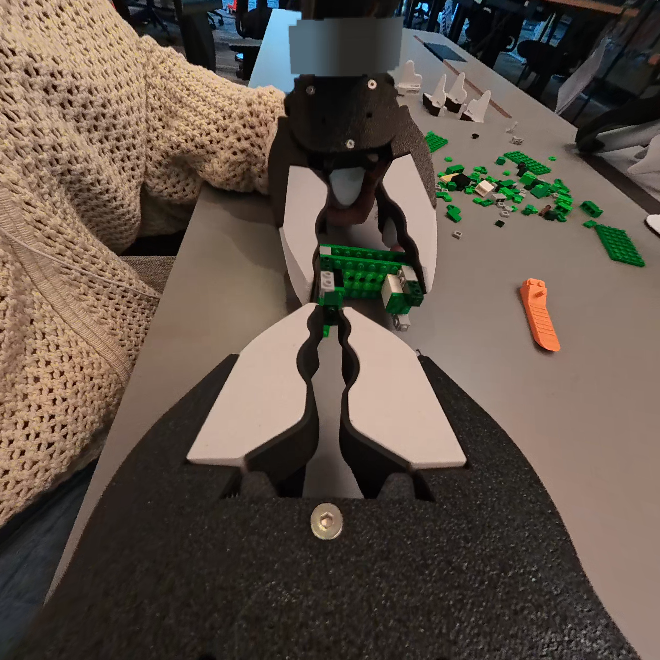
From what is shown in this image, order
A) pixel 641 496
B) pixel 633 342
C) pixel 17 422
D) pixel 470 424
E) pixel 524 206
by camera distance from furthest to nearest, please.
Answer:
pixel 524 206
pixel 633 342
pixel 17 422
pixel 641 496
pixel 470 424

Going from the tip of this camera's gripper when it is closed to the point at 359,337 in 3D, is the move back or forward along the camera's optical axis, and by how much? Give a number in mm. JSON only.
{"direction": "back", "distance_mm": 39}

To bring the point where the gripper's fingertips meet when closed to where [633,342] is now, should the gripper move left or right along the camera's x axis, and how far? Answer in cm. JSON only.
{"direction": "right", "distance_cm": 25.3}

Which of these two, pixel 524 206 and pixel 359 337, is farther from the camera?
pixel 524 206

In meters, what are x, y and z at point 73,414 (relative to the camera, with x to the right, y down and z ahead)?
(-0.187, 0.062, 0.202)

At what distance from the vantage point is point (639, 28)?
2.233 metres

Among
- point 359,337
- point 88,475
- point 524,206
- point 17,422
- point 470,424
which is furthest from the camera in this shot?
point 524,206

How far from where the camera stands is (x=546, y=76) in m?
2.471

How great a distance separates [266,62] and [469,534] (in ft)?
3.039

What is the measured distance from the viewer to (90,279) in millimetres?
222

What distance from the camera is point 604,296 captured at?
261mm

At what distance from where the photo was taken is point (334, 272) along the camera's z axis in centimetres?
18.6

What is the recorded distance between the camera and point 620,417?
189mm

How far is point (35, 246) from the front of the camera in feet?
0.611

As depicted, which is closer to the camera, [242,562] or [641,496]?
[242,562]

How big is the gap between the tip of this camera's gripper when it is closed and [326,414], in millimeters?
65

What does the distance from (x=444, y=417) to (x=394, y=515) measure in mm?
32

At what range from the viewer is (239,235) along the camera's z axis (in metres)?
0.252

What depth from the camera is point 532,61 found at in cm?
260.8

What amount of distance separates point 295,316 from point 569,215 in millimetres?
408

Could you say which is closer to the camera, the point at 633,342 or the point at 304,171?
the point at 304,171

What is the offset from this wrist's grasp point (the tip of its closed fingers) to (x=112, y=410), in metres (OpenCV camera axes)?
(-0.186, 0.079, 0.094)

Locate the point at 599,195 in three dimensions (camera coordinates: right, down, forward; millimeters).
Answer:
(376, -187, 386)

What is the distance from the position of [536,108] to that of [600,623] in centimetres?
100.0

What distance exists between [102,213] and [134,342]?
5.09 inches

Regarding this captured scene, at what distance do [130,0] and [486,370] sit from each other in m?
5.257

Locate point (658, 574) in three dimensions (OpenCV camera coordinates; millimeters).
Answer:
(164, 123, 139)
